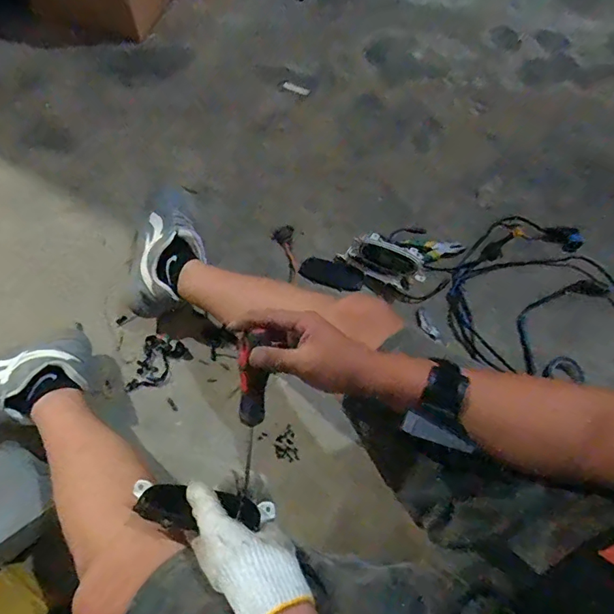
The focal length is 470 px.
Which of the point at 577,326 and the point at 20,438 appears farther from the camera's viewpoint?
the point at 577,326

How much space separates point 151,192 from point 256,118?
0.976 feet

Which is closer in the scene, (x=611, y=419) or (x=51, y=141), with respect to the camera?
(x=611, y=419)

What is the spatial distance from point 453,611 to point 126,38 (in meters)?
1.276

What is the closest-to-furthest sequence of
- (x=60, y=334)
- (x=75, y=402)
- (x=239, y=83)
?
(x=75, y=402) → (x=60, y=334) → (x=239, y=83)

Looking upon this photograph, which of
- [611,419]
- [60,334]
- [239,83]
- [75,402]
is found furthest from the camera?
[239,83]

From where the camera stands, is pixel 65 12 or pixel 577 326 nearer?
pixel 577 326

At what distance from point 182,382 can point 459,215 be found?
2.360 feet

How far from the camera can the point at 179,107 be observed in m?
1.040

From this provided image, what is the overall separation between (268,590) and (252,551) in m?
0.035

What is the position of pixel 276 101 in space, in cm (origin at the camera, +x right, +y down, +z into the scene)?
(-6.8, -46.4, 105.2)

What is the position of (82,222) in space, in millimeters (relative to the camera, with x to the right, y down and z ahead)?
(-459, -174, 950)

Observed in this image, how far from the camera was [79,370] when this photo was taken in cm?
76.0

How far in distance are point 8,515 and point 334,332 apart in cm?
56.1

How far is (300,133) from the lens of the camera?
1083 mm

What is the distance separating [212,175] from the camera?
3.254 ft

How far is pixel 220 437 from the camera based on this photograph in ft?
2.663

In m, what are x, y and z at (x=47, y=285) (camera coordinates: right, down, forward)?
(-0.505, -0.042, 0.906)

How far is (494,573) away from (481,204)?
84.0 centimetres

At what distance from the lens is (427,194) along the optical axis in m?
1.079

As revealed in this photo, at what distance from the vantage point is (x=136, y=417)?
80.0 centimetres

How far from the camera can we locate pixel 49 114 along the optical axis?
3.458 feet

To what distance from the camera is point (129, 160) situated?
1052 mm
